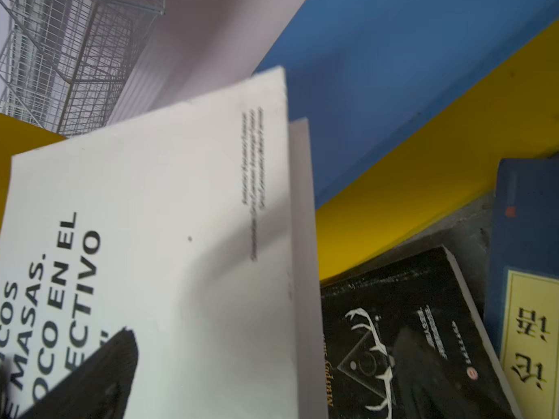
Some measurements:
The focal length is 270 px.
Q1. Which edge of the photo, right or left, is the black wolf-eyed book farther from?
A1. Left.

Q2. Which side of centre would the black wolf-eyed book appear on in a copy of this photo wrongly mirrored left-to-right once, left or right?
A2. Left.

